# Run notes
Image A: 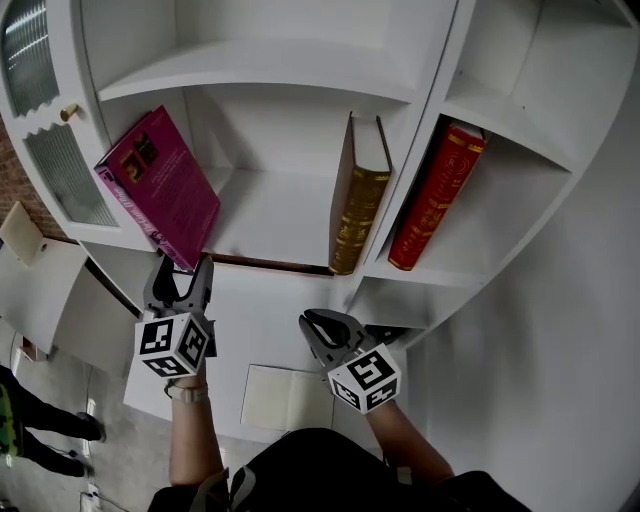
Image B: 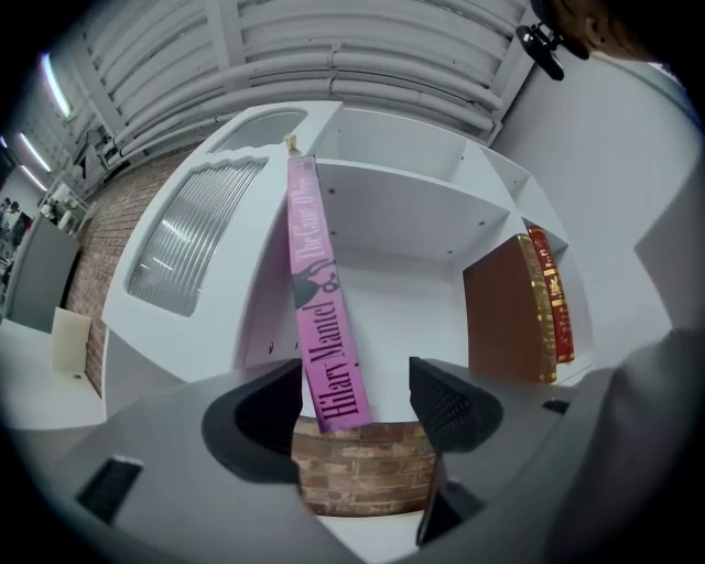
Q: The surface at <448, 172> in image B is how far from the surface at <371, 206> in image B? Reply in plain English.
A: The distance from the surface at <371, 206> in image B to the surface at <448, 172> in image B is 0.409 m.
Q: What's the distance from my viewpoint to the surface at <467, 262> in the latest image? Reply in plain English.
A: The surface at <467, 262> in the latest image has a depth from the camera of 0.390 m.
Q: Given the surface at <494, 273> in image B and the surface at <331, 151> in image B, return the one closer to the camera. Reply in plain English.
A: Of the surface at <494, 273> in image B and the surface at <331, 151> in image B, nearest the camera position is the surface at <494, 273> in image B.
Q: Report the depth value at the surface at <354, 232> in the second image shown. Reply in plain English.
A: The surface at <354, 232> in the second image shown is at a depth of 0.391 m.
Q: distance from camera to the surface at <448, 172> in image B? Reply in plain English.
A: The z-distance from the camera to the surface at <448, 172> in image B is 0.479 m.
